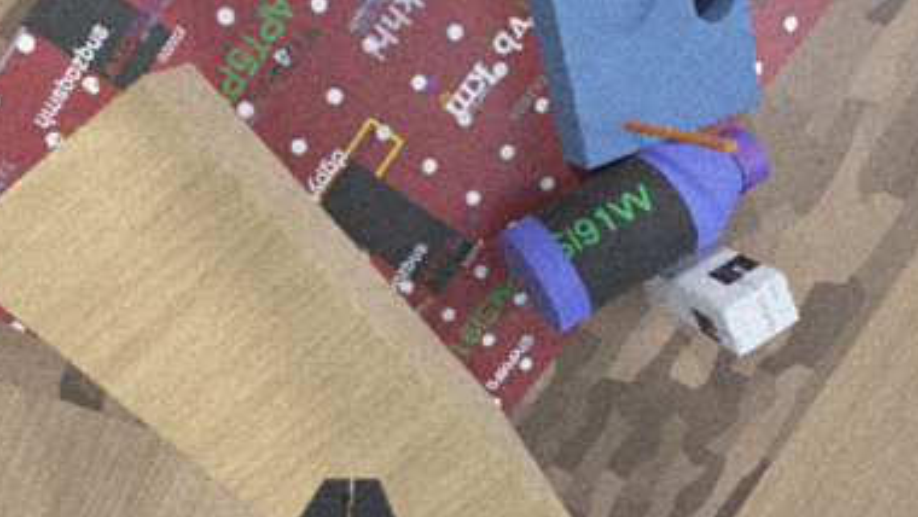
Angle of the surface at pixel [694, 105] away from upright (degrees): 90
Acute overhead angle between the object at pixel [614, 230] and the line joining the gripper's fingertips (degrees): 28
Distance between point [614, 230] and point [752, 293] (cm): 6.5
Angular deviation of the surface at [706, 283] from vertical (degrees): 0
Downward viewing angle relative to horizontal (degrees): 65
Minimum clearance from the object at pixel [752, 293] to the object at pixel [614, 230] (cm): 0.8
